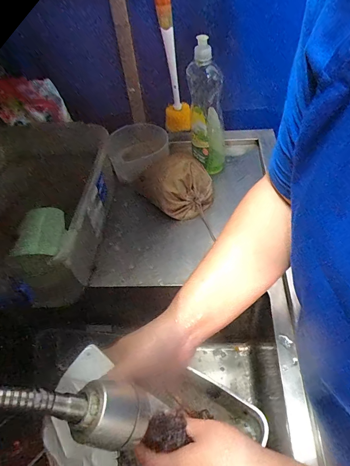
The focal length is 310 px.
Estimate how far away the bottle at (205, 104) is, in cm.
63.9
